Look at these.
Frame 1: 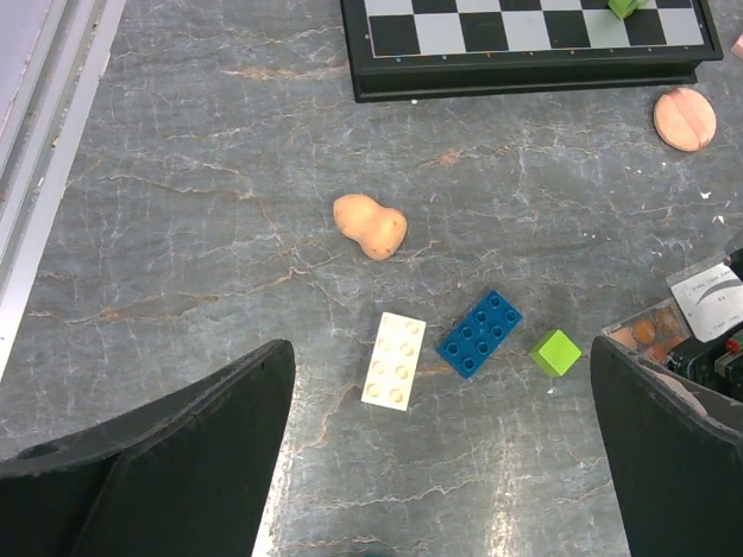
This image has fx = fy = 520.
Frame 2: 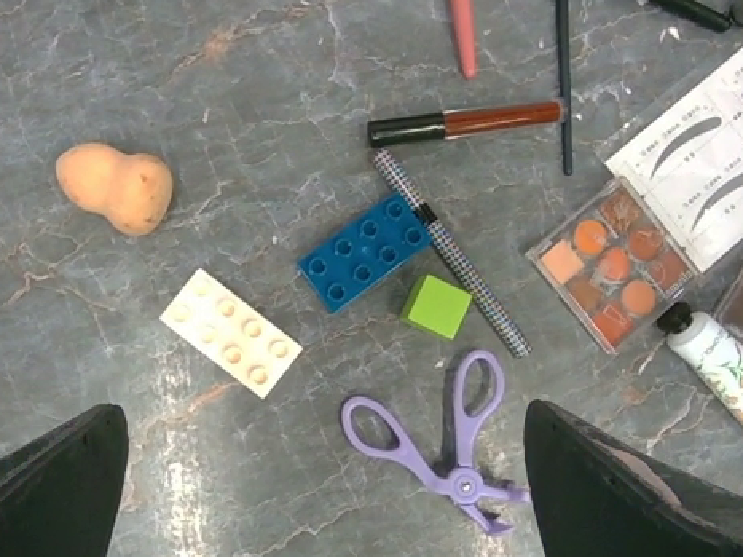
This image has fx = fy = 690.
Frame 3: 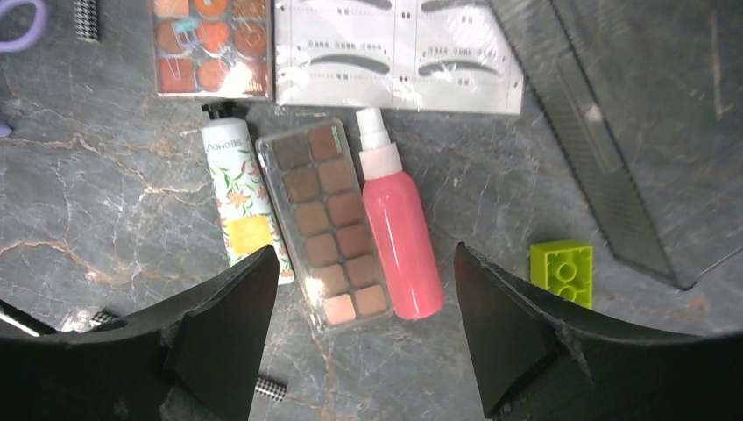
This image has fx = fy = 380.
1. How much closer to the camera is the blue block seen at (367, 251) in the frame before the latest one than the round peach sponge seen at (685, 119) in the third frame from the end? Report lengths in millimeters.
103
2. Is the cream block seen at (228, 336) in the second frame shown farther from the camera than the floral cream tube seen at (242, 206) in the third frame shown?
Yes.
